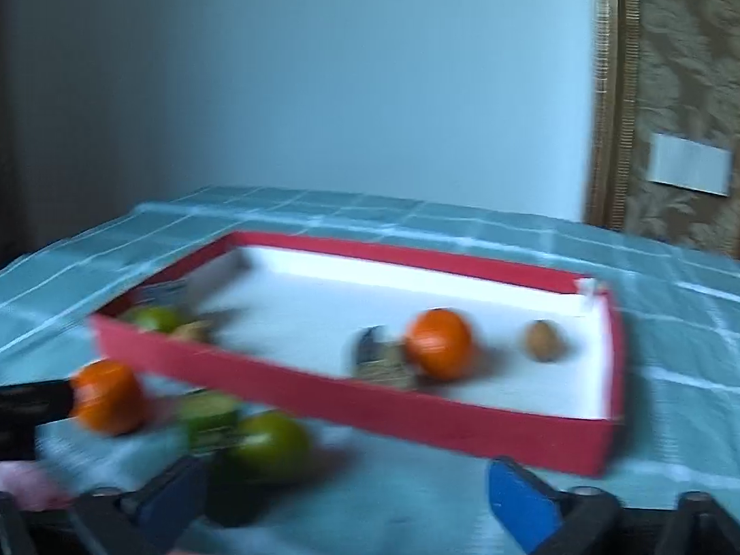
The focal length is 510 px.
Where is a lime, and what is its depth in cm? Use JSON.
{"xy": [274, 445], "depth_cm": 21.2}
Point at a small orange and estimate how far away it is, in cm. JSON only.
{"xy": [440, 343], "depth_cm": 28.5}
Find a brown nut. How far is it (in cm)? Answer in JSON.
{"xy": [546, 346], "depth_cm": 30.8}
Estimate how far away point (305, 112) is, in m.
0.878
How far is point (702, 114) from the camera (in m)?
0.690
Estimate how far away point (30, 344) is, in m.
0.338
